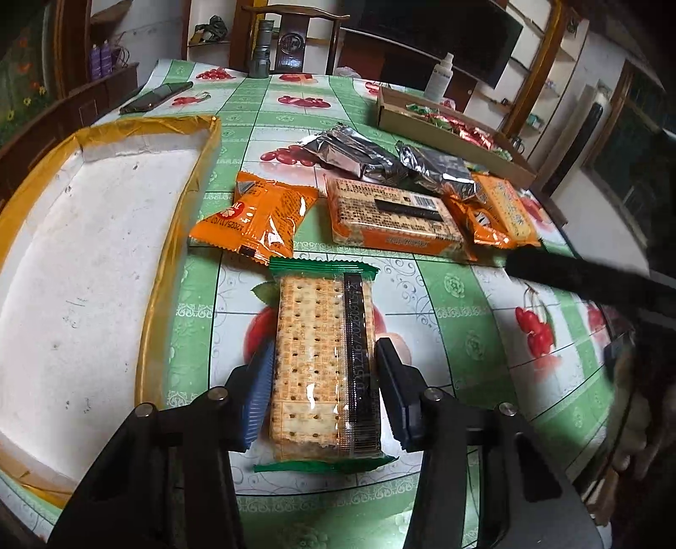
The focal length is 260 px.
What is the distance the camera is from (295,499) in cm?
8.6

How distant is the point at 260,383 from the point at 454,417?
0.067m

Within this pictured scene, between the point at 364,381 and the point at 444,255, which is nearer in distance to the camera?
the point at 364,381

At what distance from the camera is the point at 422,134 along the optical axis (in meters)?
0.328

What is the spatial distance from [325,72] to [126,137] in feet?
3.776

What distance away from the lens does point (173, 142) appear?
0.201m

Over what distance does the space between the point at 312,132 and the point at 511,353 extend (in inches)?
12.14

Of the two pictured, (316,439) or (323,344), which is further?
(323,344)

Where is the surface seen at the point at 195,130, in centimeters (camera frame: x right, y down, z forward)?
(-12.3, -14.0, 19.7)

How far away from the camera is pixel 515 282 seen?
202 mm

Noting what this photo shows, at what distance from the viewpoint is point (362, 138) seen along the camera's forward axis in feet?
0.789

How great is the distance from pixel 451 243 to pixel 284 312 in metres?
0.140

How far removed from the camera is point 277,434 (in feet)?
0.290

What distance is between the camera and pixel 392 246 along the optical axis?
18.3cm

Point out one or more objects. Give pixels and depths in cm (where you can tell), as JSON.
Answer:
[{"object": "orange snack bag", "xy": [257, 218], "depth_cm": 14.8}, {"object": "chair", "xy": [292, 37]}, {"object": "white spray bottle", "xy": [439, 76], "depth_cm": 41.6}, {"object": "green-edged cracker pack", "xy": [323, 363], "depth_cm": 10.8}, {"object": "phone", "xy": [154, 97], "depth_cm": 31.0}, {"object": "orange biscuit pack", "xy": [393, 218], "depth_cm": 17.8}]

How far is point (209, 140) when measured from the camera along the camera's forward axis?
0.529 feet

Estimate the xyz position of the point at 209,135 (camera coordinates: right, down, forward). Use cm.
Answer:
(-10.8, -13.3, 20.1)

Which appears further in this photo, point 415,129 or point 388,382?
point 415,129
